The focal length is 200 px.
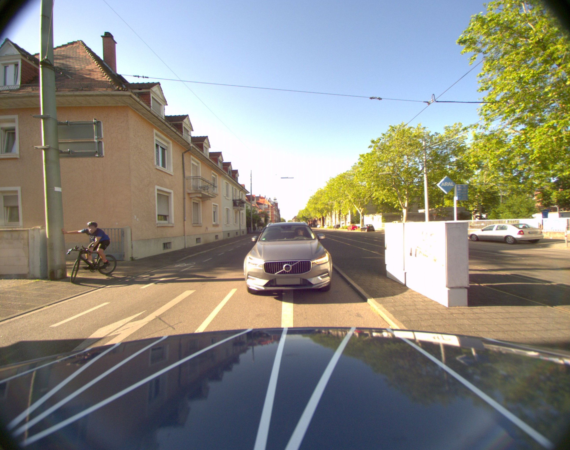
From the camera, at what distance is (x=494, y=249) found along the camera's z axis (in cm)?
1104

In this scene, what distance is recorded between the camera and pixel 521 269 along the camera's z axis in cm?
614

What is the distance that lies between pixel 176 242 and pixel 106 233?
399 cm

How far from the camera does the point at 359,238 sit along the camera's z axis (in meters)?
19.9

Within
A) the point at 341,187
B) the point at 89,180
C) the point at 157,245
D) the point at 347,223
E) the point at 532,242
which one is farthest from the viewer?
the point at 347,223

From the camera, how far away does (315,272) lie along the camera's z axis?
12.8 ft

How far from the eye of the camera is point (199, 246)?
16.0 meters

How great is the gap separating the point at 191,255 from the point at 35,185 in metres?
7.45

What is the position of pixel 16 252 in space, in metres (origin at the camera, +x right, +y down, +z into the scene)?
(-7.80, 0.74, 5.79)

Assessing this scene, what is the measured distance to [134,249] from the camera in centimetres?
940

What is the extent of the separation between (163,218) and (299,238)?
407 inches

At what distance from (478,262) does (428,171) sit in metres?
24.9

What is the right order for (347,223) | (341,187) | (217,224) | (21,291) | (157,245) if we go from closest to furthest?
(21,291)
(157,245)
(217,224)
(341,187)
(347,223)

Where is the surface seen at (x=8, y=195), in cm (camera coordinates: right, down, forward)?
(-1308, -151, 942)

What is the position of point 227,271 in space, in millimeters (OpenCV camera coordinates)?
(-2294, 1699, 7775)

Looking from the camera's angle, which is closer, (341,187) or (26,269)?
(26,269)

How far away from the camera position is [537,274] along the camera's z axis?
5577mm

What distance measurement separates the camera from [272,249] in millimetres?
4846

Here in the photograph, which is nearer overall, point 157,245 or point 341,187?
point 157,245

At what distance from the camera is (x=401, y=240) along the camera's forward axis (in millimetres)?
4499

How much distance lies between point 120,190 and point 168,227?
341 centimetres

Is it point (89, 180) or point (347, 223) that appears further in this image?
point (347, 223)

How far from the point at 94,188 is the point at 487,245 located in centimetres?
2302
